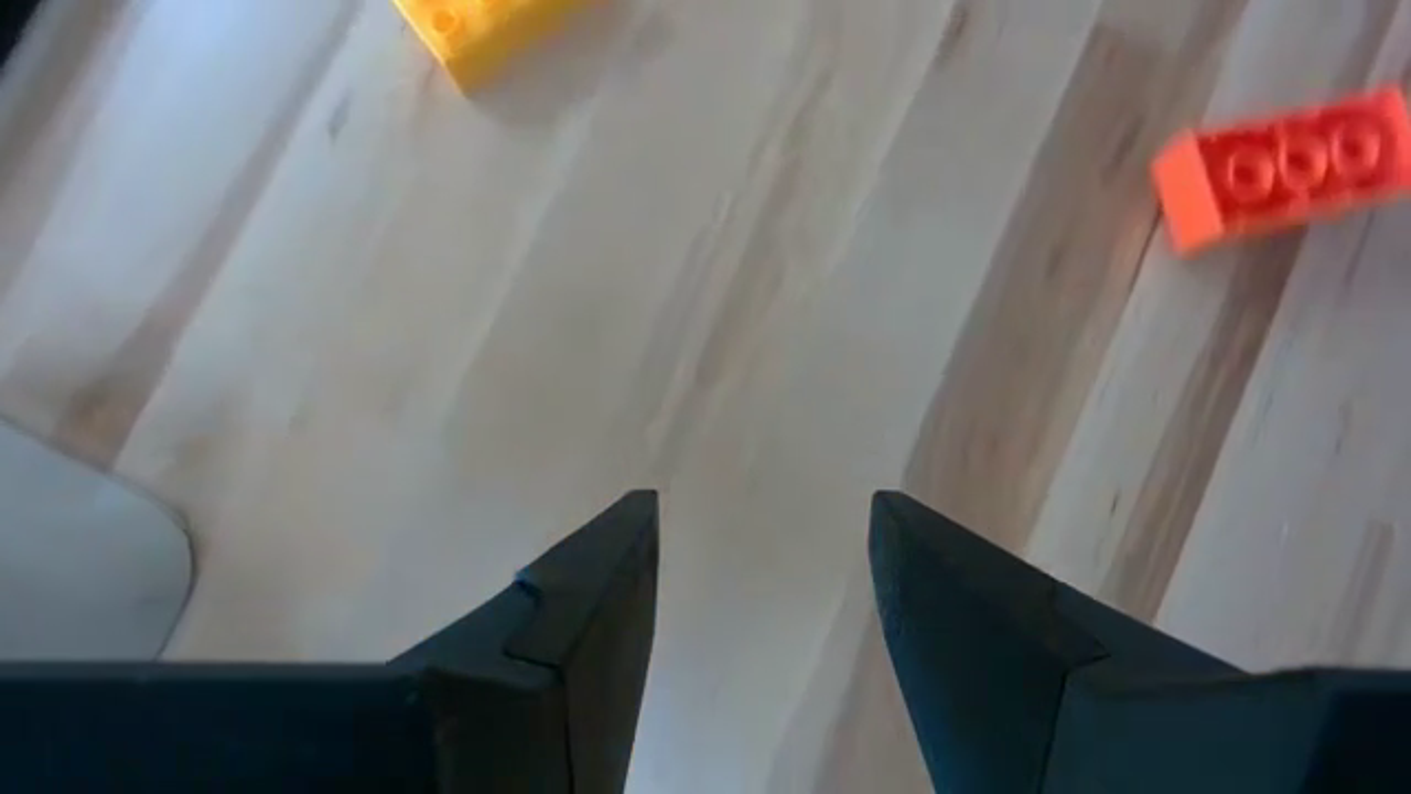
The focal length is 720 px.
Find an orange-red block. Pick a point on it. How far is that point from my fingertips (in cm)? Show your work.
Where the fingertips would meet: at (777, 528), depth: about 11.0 cm
Orange-red block: at (1284, 164), depth: about 20.8 cm
Forward = object depth - fingertip depth = 20.8 - 11.0 = 9.8 cm
Right of the fingertips: about 15.9 cm
Down from the fingertips: about -9.0 cm
Total distance = sqrt(forward^2 + right^2 + down^2) = sqrt(9.8^2 + 15.9^2 + (-9.0)^2) = 20.7 cm
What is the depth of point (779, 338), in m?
0.226
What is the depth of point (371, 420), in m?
0.225
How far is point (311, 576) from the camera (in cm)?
22.0
